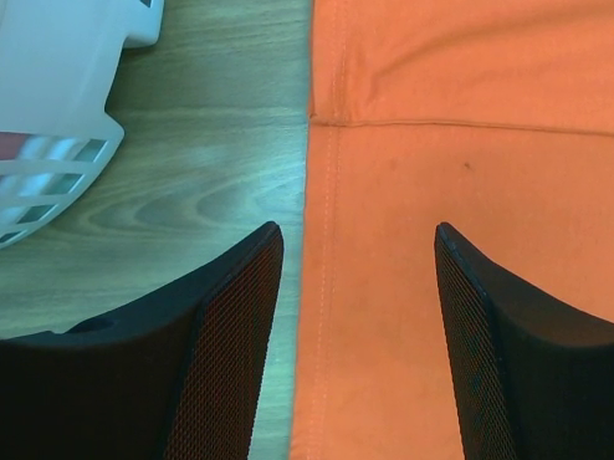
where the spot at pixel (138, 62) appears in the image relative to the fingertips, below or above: above
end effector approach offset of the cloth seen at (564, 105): 116 mm
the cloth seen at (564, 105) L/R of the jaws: right
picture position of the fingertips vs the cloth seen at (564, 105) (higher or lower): lower
